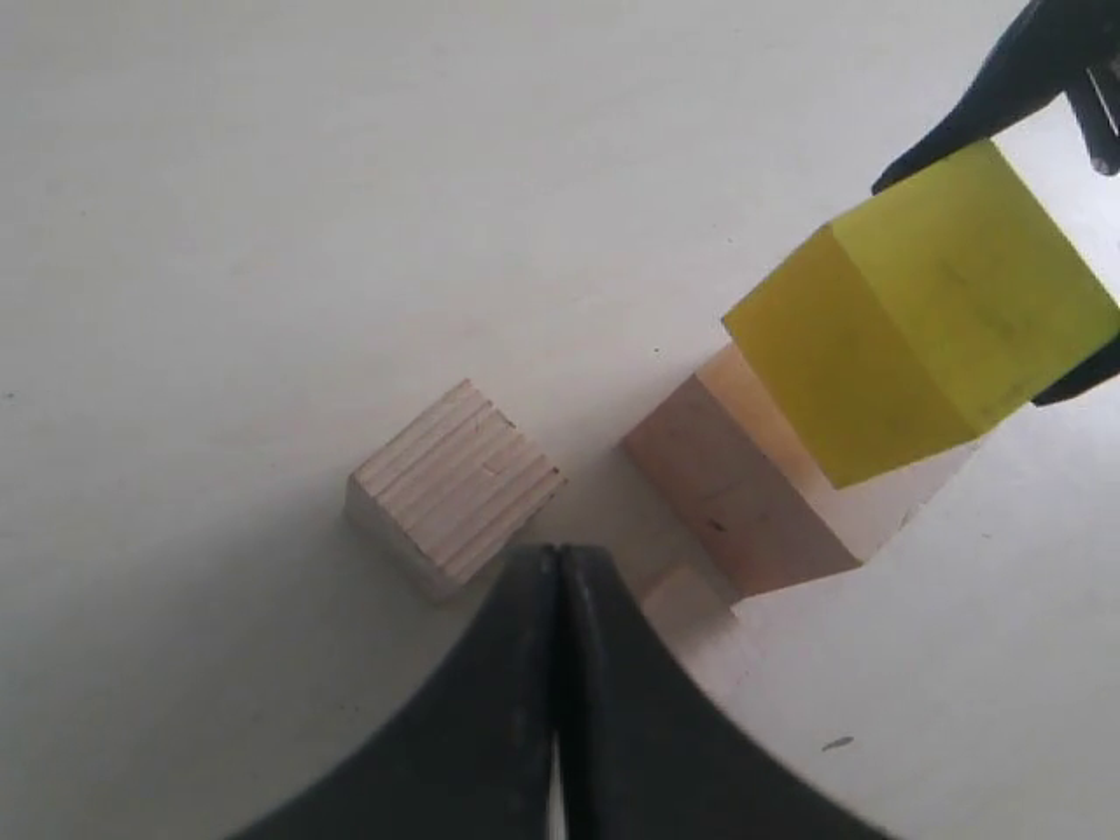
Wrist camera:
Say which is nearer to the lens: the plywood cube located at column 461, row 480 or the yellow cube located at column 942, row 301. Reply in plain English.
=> The plywood cube located at column 461, row 480 and the yellow cube located at column 942, row 301 differ in depth, and the closer of them is the yellow cube.
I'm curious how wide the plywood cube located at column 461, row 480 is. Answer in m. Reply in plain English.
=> To grasp the plywood cube located at column 461, row 480, the gripper must open about 0.055 m.
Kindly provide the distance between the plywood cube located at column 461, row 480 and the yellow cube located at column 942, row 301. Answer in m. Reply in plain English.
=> The real-world distance between the plywood cube located at column 461, row 480 and the yellow cube located at column 942, row 301 is approximately 0.145 m.
